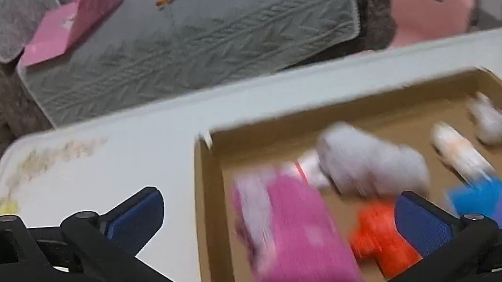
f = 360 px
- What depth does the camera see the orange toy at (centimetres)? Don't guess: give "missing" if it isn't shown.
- 24.2 cm
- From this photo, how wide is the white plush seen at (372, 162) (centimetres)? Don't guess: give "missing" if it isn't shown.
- 5.1 cm
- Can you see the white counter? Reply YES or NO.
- YES
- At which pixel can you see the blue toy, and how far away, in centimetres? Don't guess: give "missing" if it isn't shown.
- (495, 203), 22.5 cm
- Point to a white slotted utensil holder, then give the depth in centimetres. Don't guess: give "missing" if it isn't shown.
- missing
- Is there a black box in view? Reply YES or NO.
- NO
